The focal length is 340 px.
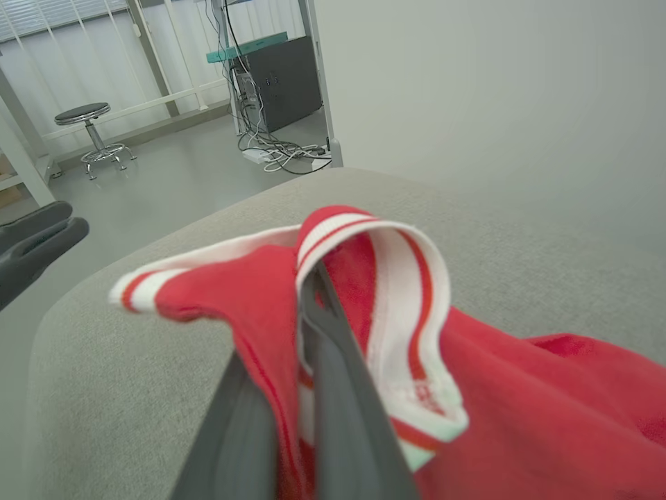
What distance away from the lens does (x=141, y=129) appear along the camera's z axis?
2599 mm

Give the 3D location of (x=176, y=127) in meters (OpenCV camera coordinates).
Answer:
(-1.309, -1.030, 2.694)

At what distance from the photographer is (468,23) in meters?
0.57

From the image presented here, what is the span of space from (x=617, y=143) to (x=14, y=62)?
318.9cm

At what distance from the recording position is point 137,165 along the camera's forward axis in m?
2.15

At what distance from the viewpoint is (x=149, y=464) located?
19.8 centimetres

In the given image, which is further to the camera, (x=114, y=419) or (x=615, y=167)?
(x=615, y=167)

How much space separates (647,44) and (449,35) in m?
0.29

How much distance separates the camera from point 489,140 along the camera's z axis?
0.64 metres

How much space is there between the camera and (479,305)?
0.26 metres

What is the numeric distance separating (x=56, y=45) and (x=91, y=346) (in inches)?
115.26

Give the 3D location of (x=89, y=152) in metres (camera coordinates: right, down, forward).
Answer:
(-1.864, -0.749, 2.384)

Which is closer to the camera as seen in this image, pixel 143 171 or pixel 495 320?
pixel 495 320

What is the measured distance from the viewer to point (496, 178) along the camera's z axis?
2.179ft

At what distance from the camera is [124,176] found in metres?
1.99

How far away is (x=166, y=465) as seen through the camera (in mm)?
195

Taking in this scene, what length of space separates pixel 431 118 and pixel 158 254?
0.59 metres

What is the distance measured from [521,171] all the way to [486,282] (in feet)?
1.41

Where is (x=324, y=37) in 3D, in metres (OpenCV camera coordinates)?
(-0.023, -0.549, 0.862)

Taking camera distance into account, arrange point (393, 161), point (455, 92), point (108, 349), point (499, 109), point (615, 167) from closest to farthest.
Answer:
point (108, 349) < point (615, 167) < point (499, 109) < point (455, 92) < point (393, 161)

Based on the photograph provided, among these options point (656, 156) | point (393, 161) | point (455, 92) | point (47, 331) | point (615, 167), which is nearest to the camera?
point (47, 331)

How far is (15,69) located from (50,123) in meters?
0.39

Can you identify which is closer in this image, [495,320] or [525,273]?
[495,320]
